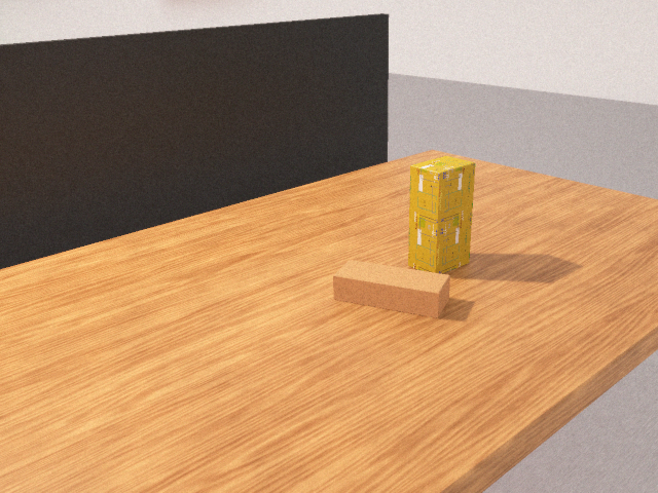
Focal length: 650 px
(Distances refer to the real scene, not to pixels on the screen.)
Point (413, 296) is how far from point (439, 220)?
0.104 m
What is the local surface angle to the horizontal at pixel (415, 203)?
90 deg
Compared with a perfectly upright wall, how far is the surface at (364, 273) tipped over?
90 deg
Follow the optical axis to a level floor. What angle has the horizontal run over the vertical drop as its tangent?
67 deg
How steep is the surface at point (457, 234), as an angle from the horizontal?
90 deg
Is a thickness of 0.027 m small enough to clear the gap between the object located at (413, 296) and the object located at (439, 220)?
yep
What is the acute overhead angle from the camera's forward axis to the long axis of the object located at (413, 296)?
65 deg
